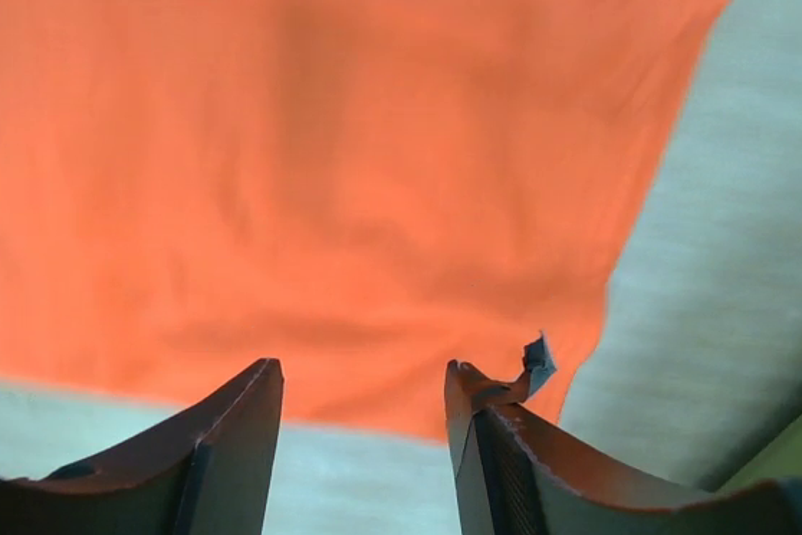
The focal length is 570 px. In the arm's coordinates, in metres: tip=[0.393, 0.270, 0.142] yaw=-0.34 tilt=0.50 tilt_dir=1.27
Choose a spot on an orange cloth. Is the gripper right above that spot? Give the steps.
Orange cloth: at (367, 174)
Spot straight below the gripper: (371, 246)
Error right in the picture ≈ -0.002 m
Error up in the picture ≈ 0.033 m
Picture right, in the arm's axes = (cos(yaw), sin(yaw)) = (cos(-0.34), sin(-0.34)) = (0.943, -0.333)
Picture up, in the arm's axes = (-sin(yaw), cos(yaw)) = (0.333, 0.943)
Move = error right × picture right + error up × picture up = -0.002 × (0.943, -0.333) + 0.033 × (0.333, 0.943) = (0.009, 0.032) m
Target = tip + move = (0.393, 0.270) + (0.009, 0.032) = (0.402, 0.302) m
Distance to move = √(0.009² + 0.032²) = 0.033 m
Lined up (within 0.02 m)? 0.033 ≥ 0.02, so no
